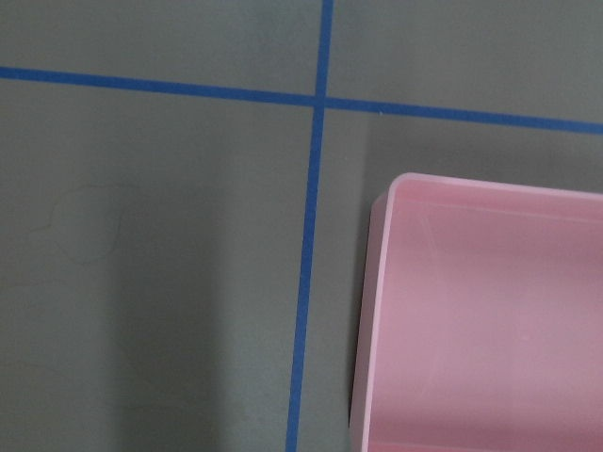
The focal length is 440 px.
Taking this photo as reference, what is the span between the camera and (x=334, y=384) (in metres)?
0.403

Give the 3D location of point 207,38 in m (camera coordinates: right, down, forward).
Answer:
(-0.088, -0.173, 0.405)

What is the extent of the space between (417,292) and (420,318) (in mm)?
24

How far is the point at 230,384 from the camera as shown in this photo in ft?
1.312

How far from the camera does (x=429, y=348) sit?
1.303 feet

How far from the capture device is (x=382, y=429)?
387 mm

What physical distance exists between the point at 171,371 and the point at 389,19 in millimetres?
387

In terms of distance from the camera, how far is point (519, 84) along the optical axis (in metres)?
0.418

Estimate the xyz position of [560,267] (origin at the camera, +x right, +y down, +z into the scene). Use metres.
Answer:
(0.239, 0.040, 0.404)

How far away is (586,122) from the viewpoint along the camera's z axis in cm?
41.3

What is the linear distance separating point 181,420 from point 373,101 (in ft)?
1.131

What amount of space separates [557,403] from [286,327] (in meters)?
0.260

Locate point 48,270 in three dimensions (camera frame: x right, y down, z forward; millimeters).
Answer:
(-230, 42, 394)

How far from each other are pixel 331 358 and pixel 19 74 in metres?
0.382

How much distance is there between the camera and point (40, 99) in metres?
0.395

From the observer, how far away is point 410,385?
1.290 ft

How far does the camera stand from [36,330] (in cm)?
39.4

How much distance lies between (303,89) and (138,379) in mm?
306
